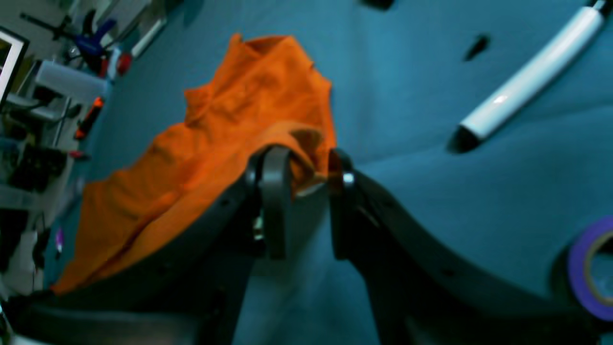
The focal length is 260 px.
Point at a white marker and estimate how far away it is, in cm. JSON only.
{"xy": [531, 77], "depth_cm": 15.1}
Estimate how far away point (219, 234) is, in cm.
6.9
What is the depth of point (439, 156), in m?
0.181
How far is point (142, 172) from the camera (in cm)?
41.7
